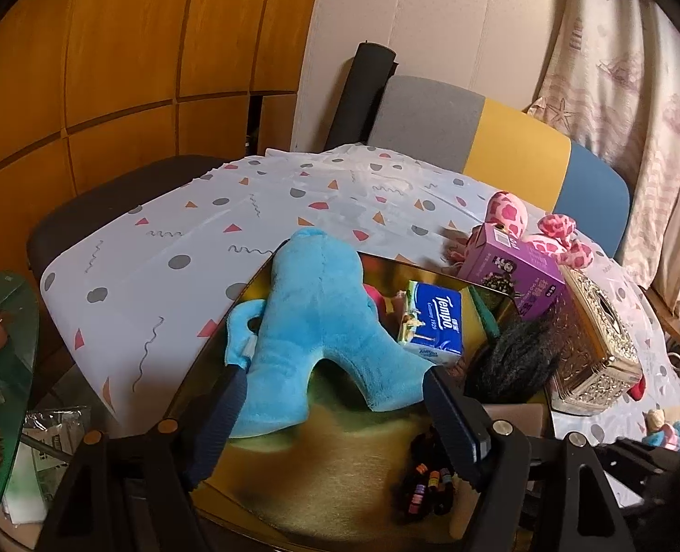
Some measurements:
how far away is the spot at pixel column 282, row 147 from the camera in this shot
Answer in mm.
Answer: 1361 mm.
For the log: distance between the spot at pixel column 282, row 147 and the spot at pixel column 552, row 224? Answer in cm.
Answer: 132 cm.
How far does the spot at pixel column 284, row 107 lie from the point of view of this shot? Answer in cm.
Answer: 120 cm.
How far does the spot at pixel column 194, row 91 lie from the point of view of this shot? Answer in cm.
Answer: 71 cm.
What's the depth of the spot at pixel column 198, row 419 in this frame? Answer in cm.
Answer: 7 cm.
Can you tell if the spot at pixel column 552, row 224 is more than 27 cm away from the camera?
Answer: Yes.
